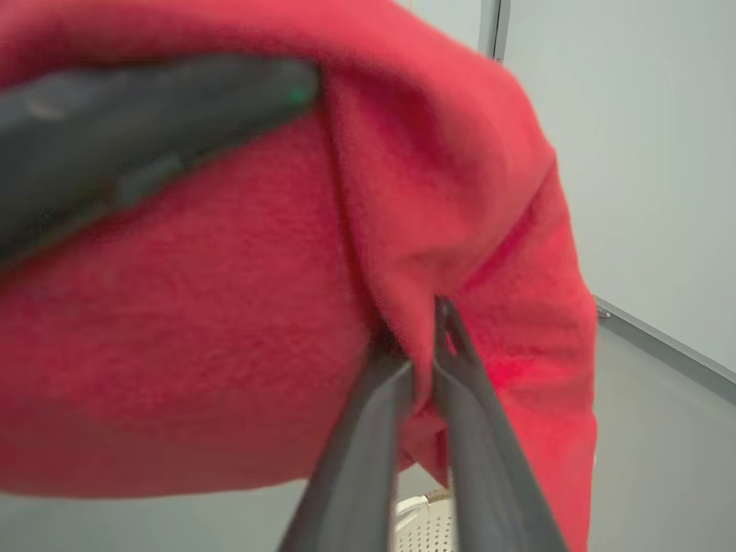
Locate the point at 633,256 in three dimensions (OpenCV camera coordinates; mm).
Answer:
(510, -37, 668)

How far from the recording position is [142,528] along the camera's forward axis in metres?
0.459

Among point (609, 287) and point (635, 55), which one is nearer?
point (635, 55)

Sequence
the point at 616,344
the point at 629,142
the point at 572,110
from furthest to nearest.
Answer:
1. the point at 616,344
2. the point at 572,110
3. the point at 629,142

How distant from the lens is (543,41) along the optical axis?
66.6cm

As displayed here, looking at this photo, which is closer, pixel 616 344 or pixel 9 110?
pixel 9 110

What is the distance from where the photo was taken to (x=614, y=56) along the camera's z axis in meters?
0.577

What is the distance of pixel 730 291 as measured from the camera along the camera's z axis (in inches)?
21.75

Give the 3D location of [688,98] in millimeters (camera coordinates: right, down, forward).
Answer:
(491, -274, 514)

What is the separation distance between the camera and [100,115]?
61 mm

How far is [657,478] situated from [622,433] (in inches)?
3.30

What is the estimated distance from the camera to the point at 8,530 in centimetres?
47.0

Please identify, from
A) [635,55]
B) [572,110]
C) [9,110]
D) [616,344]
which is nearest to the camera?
[9,110]

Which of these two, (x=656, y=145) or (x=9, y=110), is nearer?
(x=9, y=110)

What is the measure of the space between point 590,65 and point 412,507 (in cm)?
75.0

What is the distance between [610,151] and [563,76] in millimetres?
168

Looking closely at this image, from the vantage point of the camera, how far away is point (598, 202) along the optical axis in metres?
0.688

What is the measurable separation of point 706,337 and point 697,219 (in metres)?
0.221

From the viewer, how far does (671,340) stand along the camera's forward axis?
660 millimetres

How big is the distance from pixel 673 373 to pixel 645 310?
0.533ft

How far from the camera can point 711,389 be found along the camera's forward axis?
2.203 feet

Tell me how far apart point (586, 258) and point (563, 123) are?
28.2 cm

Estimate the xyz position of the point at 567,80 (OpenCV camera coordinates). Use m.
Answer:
(0.371, -0.364, 0.656)
